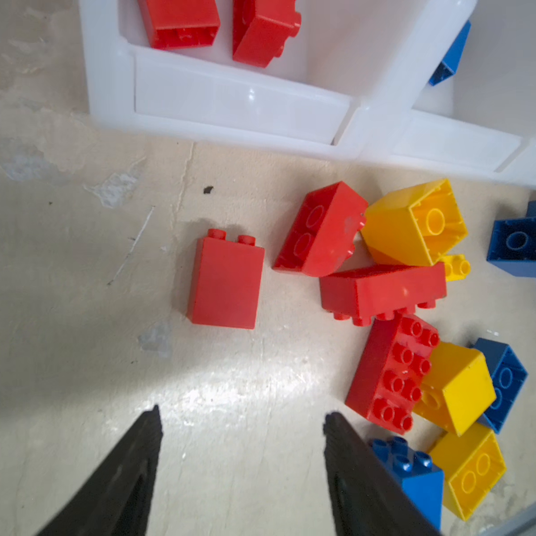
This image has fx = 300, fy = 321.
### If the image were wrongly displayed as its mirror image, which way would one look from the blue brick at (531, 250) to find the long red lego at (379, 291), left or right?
right

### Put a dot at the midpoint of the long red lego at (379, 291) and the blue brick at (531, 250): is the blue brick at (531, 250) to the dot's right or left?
right

